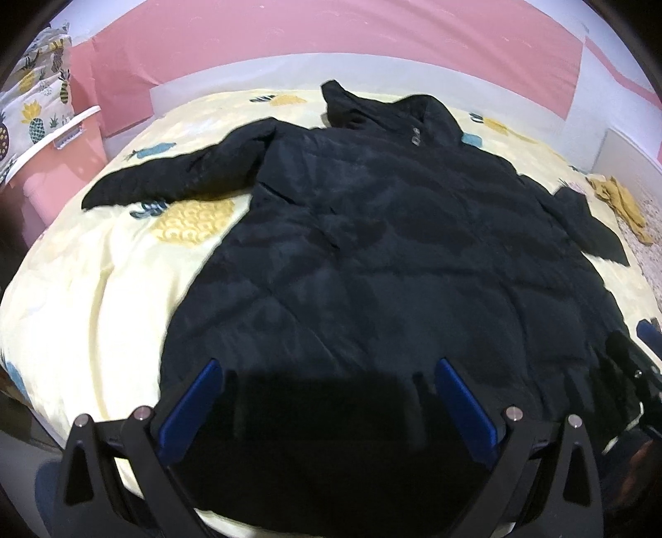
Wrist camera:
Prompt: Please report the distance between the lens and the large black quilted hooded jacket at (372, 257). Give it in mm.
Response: I'd say 178 mm.

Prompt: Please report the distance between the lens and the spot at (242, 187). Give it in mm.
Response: I'd say 257 mm.

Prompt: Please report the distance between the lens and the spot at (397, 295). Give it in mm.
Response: I'd say 158 mm.

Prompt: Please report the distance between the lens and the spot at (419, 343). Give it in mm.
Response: I'd say 137 mm.

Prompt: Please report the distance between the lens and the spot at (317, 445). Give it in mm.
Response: I'd say 106 mm.

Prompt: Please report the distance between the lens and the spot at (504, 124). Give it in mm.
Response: I'd say 626 mm.

